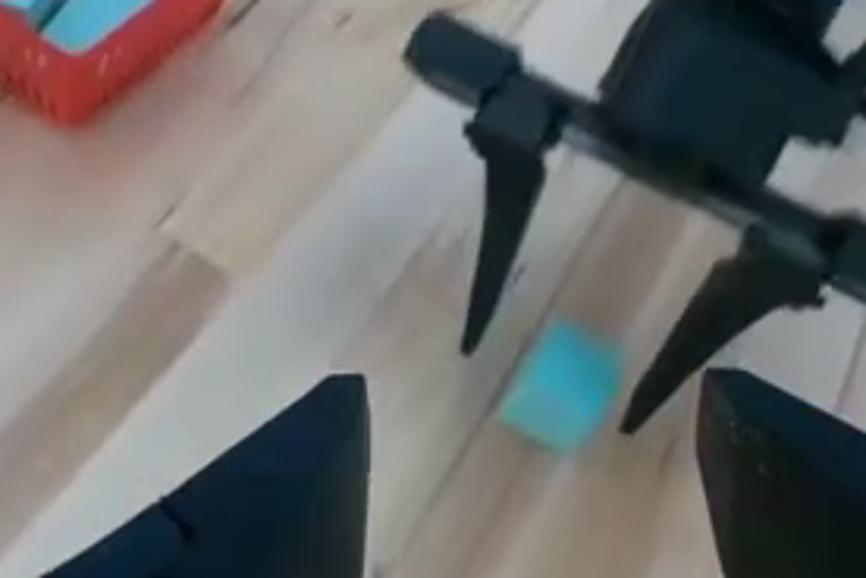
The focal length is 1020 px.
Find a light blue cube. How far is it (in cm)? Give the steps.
Location: (550, 409)
Edge pixels: (536, 441), (591, 338)
Size in pixels = √((591 - 536)² + (441 - 338)²) = 117 px
Actual size ≈ 4.1 cm
Depth = focal length × actual size / size in pixels = 1020 × 4.1 / 117 = 35.7 cm
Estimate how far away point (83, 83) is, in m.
0.36
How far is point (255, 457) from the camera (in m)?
0.08
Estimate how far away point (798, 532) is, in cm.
8.2
